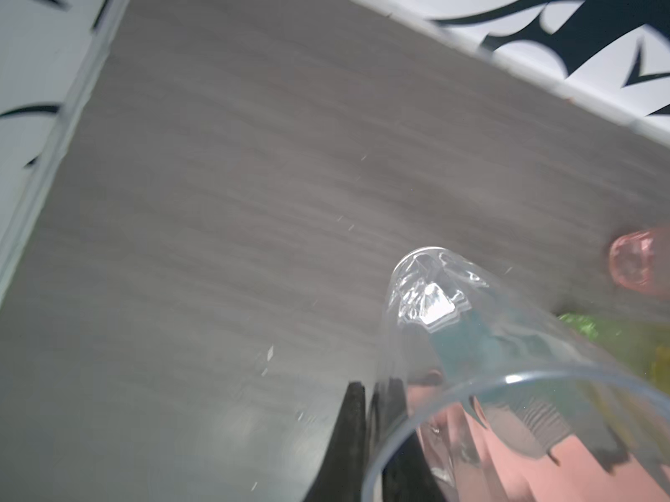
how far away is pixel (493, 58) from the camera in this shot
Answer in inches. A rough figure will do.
The distance from the camera to pixel (493, 58) is 12 inches.

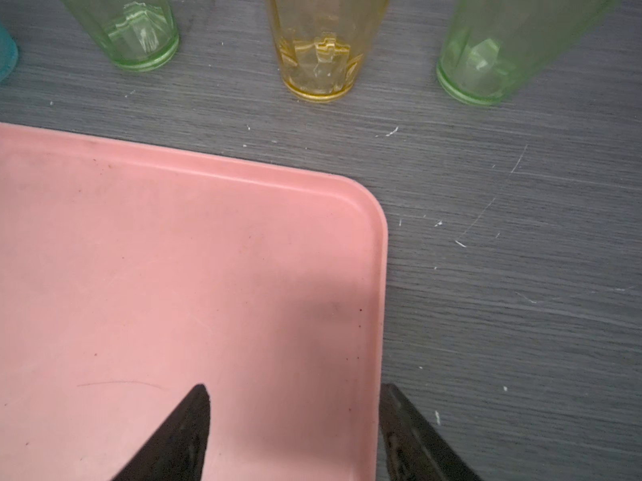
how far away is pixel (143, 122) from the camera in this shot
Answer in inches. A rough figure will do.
The distance from the camera to pixel (143, 122) is 7 inches.

